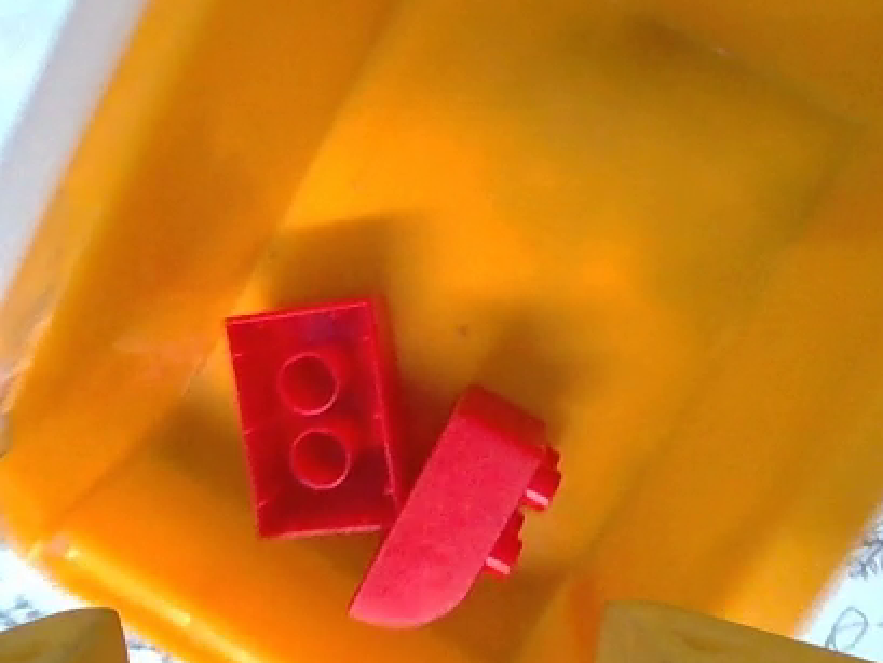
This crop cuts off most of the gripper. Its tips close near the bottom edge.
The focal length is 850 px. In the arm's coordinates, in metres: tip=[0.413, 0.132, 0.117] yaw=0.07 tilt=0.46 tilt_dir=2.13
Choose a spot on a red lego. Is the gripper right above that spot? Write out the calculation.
Red lego: at (491, 465)
Where the gripper would land: (440, 496)
Gap right in the picture ≈ 0.009 m
Gap up in the picture ≈ 0.006 m
Picture right, in the arm's axes = (cos(yaw), sin(yaw)) = (cos(0.07), sin(0.07)) = (0.998, 0.070)
Picture up, in the arm's axes = (-sin(yaw), cos(yaw)) = (-0.070, 0.998)
Move = gap right × picture right + gap up × picture up = 0.009 × (0.998, 0.070) + 0.006 × (-0.070, 0.998) = (0.009, 0.007) m
Goal = tip + move = (0.413, 0.132) + (0.009, 0.007) = (0.422, 0.139) m
Length of the move = √(0.009² + 0.007²) = 0.011 m
Lined up (within 0.02 m)? 0.011 < 0.02, so yes
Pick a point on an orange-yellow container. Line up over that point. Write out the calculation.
Orange-yellow container: at (650, 96)
Where the gripper would land: (440, 496)
Gap right in the picture ≈ 0.042 m
Gap up in the picture ≈ 0.080 m
Picture right, in the arm's axes = (cos(yaw), sin(yaw)) = (cos(0.07), sin(0.07)) = (0.998, 0.070)
Picture up, in the arm's axes = (-sin(yaw), cos(yaw)) = (-0.070, 0.998)
Move = gap right × picture right + gap up × picture up = 0.042 × (0.998, 0.070) + 0.080 × (-0.070, 0.998) = (0.036, 0.083) m
Goal = tip + move = (0.413, 0.132) + (0.036, 0.083) = (0.449, 0.215) m
Length of the move = √(0.036² + 0.083²) = 0.090 m
Lined up already (within 0.02 m)? 0.090 ≥ 0.02, so no
